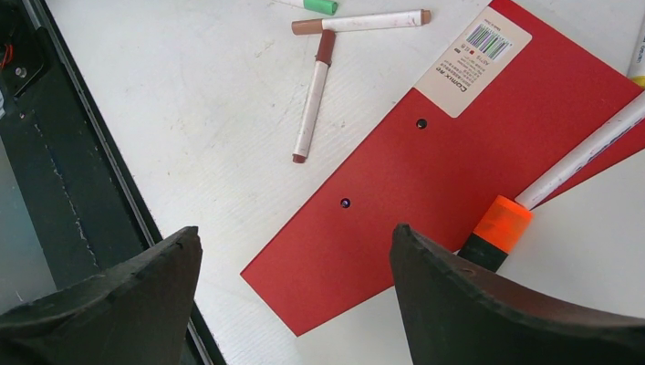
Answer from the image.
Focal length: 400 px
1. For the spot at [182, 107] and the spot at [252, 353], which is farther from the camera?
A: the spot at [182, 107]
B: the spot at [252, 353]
A
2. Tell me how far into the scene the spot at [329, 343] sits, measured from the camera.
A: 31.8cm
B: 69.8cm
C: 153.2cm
A
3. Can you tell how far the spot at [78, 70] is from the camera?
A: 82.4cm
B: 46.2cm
B
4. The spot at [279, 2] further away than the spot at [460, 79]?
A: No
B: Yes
B
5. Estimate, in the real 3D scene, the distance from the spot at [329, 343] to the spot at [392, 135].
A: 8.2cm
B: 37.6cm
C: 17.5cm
C
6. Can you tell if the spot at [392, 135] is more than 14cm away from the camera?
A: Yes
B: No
A
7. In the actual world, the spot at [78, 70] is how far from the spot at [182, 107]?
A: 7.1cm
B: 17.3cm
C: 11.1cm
B
